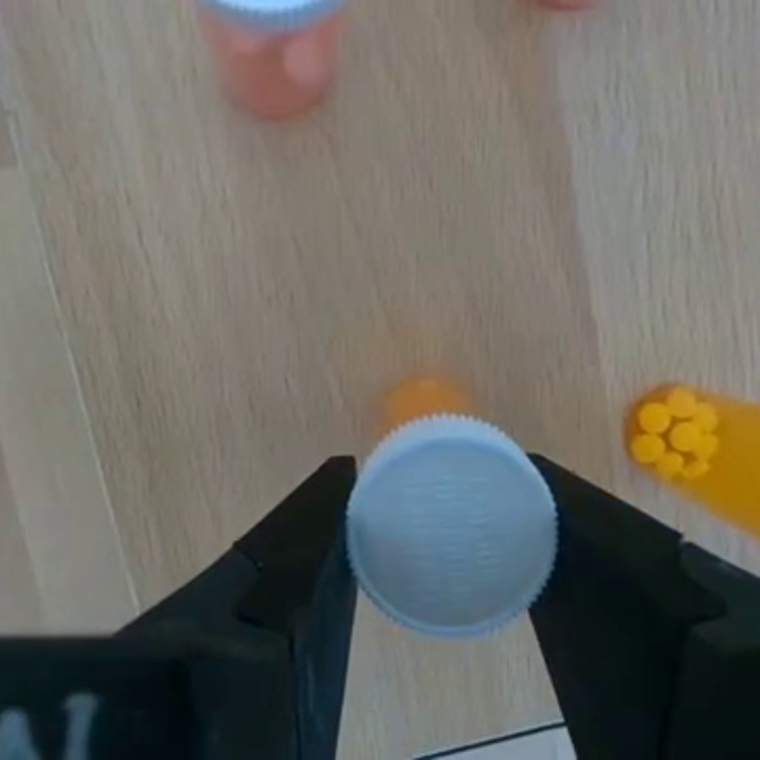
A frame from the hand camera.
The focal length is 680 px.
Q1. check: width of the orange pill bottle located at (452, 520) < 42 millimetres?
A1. yes

